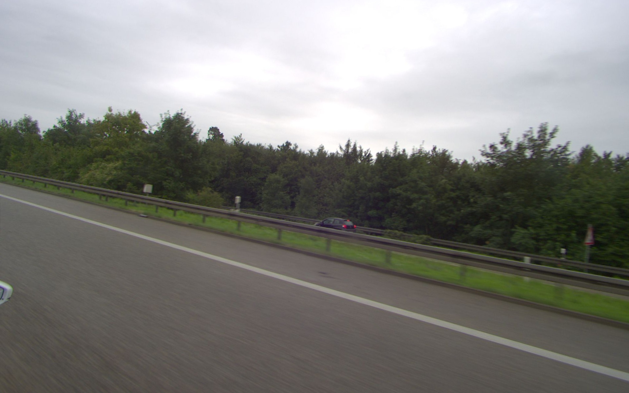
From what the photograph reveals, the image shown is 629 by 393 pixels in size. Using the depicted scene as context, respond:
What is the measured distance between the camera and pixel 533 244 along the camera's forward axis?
69.8ft

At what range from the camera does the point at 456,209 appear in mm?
34965

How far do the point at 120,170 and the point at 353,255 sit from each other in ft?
70.2

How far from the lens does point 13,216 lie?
31.0 ft

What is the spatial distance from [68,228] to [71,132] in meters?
36.9

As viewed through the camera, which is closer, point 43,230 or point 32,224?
point 43,230

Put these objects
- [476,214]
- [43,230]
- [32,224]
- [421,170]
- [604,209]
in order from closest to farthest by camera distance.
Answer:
[43,230] < [32,224] < [604,209] < [476,214] < [421,170]

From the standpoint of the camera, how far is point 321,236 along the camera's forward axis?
10124 mm

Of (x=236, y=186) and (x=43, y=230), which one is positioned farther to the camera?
(x=236, y=186)

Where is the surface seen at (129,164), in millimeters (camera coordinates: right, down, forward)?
(-13414, -2804, 23289)

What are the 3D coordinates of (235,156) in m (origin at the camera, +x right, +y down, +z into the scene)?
(-15.45, -8.97, 62.18)

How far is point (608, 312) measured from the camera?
22.6 ft

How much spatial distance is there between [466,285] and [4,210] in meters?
14.0

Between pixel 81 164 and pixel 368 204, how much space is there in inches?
1069

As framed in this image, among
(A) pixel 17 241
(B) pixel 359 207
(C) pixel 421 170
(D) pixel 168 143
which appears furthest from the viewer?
(B) pixel 359 207

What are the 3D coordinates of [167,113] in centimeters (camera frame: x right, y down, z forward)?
(-1205, -714, 2622)

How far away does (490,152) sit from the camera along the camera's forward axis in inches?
1015

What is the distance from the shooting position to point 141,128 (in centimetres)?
2804

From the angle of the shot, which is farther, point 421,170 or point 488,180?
point 421,170

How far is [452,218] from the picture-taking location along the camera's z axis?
95.6ft

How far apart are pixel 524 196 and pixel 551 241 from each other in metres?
5.05

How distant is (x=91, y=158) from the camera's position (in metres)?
26.3

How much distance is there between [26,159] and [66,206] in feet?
101
